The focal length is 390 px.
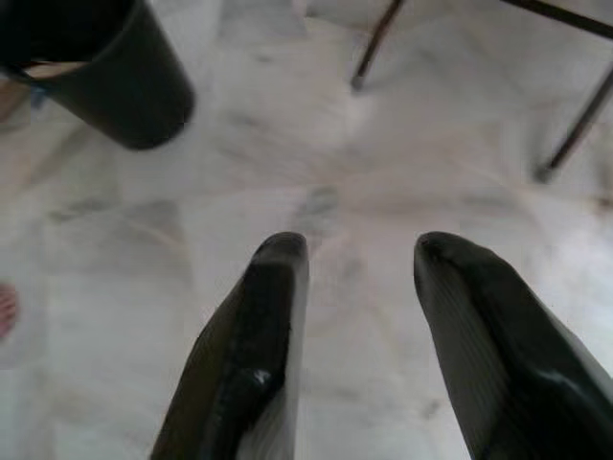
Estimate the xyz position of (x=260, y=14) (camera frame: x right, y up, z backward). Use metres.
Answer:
(-0.102, 0.531, -0.974)

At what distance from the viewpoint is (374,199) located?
803 mm

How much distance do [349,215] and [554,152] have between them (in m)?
0.441

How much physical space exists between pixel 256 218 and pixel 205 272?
0.507ft

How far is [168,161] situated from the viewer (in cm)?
89.4

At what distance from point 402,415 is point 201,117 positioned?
2.475 ft

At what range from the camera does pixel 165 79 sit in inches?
31.47

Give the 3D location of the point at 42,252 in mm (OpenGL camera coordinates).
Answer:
(-584, -63, -878)

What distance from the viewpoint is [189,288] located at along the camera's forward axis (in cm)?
80.1

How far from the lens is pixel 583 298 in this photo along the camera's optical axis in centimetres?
65.9

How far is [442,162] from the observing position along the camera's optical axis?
0.810 metres

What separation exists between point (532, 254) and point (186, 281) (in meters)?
0.684

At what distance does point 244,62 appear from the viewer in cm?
94.0

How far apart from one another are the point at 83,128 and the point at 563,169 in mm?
1101

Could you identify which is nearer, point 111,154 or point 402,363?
point 402,363

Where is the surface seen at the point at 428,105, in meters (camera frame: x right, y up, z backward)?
(0.280, 0.260, -0.841)

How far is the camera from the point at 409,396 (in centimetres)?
64.8

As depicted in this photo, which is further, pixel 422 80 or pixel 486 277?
pixel 422 80

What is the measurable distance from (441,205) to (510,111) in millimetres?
260

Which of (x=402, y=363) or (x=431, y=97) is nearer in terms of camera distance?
(x=402, y=363)

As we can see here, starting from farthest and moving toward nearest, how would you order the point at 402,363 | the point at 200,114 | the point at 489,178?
1. the point at 200,114
2. the point at 489,178
3. the point at 402,363

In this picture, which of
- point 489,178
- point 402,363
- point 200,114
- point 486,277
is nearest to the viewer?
point 486,277

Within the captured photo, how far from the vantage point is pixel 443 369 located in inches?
3.39
